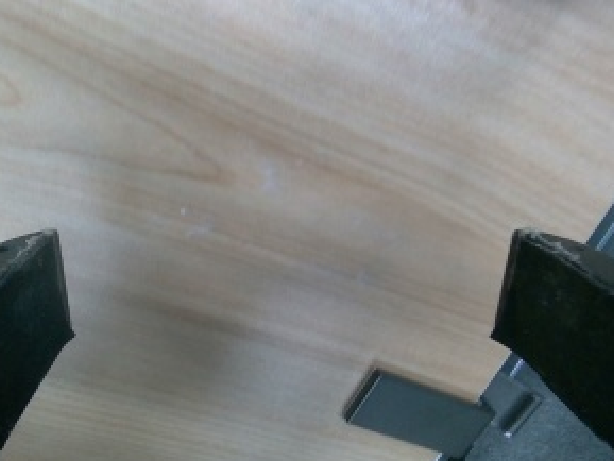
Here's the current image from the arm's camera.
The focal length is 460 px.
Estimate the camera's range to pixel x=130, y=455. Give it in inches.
~5.2 in
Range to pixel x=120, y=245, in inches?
~4.2 in
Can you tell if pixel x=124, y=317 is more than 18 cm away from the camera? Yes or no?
no
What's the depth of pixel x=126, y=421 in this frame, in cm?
~12.7 cm
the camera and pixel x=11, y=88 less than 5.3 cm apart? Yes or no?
no
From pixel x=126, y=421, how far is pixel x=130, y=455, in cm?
~1.3 cm
